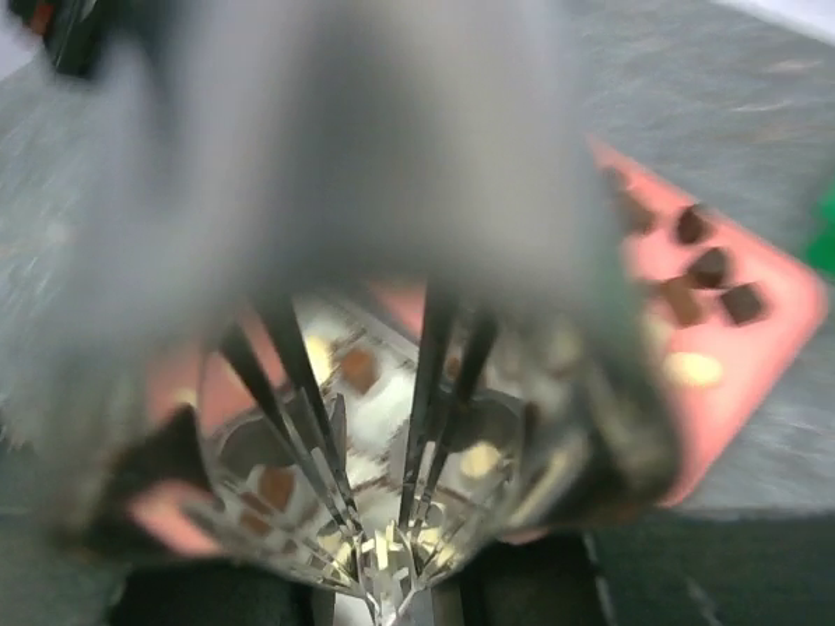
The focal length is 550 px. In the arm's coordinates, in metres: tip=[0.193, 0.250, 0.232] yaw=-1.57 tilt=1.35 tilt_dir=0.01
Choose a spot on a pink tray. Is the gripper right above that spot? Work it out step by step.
Pink tray: pixel (753, 352)
Where the gripper would land: (413, 530)
Error right in the image: about 0.232 m
Error up in the image: about 0.107 m
Image right, in the arm's axes = (cos(yaw), sin(yaw)) = (cos(-1.57), sin(-1.57)) = (0.001, -1.000)
Image up, in the arm's axes = (-sin(yaw), cos(yaw)) = (1.000, 0.001)
Move = error right * image right + error up * image up = 0.232 * (0.001, -1.000) + 0.107 * (1.000, 0.001) = (0.107, -0.232) m
Goal = tip + move = (0.193, 0.250) + (0.107, -0.232) = (0.300, 0.018) m
Distance to move = sqrt(0.107^2 + (-0.232)^2) = 0.255 m
Lined up (within 0.02 m)? 0.255 >= 0.02, so no
